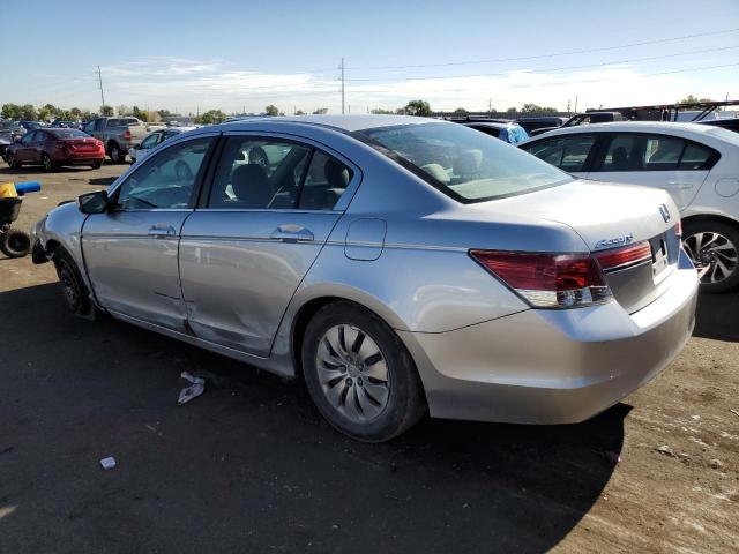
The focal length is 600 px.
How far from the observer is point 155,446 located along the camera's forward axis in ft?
10.7

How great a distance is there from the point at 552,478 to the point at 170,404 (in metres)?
2.29

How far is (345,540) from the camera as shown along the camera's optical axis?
2475 millimetres

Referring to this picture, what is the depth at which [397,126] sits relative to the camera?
3.58m

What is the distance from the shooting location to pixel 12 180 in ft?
60.9

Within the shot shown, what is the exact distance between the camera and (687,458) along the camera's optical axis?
9.78ft

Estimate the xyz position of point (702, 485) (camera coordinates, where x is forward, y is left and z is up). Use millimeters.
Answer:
(2768, -1536, -961)

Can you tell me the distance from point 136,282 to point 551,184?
9.44 ft

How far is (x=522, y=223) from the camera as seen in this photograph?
8.34ft

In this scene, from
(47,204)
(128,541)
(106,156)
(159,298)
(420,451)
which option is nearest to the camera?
(128,541)

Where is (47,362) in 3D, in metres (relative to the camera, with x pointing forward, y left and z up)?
(4.44, 2.38, -0.64)

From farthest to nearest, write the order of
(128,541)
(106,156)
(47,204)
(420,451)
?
(106,156) > (47,204) > (420,451) > (128,541)

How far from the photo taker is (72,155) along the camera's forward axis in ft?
69.2

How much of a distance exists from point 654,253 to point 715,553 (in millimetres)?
1320

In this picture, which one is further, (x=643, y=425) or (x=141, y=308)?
(x=141, y=308)

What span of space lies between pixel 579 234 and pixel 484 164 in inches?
41.9

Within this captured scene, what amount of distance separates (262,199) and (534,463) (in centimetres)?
207

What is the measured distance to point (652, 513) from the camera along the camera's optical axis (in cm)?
258

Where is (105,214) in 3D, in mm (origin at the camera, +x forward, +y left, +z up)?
(4551, 2001, 477)

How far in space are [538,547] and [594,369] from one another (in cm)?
75

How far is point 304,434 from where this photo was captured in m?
3.32

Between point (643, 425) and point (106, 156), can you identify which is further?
point (106, 156)

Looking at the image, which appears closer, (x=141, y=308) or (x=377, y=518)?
(x=377, y=518)
